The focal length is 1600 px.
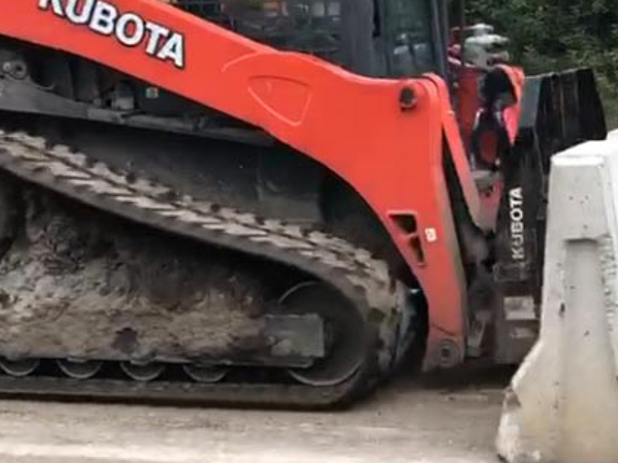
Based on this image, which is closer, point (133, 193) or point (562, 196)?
point (562, 196)

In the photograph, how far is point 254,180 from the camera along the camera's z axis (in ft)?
21.4

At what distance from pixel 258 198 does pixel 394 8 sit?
42.2 inches

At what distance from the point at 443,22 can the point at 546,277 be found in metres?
2.68

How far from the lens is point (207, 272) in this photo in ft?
20.8

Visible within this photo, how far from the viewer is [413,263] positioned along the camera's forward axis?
6161 millimetres

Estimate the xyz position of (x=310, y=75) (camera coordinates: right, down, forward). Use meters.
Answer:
(0.01, -0.61, 6.21)

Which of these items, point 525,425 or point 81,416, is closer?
point 525,425

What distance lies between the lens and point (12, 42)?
656cm

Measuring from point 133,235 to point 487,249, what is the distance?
141cm

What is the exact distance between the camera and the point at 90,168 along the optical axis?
21.0 ft

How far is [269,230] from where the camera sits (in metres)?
6.26

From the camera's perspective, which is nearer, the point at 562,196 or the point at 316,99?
the point at 562,196

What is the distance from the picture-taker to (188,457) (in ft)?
17.7

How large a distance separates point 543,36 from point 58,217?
9076 millimetres

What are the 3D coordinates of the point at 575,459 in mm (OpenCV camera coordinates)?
(820, 700, 4985)

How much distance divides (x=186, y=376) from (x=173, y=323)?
234 millimetres

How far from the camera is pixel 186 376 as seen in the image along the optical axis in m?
6.38

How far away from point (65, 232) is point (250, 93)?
94cm

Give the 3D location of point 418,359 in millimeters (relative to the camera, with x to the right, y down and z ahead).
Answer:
(454, 531, 6711)

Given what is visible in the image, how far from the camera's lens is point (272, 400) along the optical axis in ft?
20.4
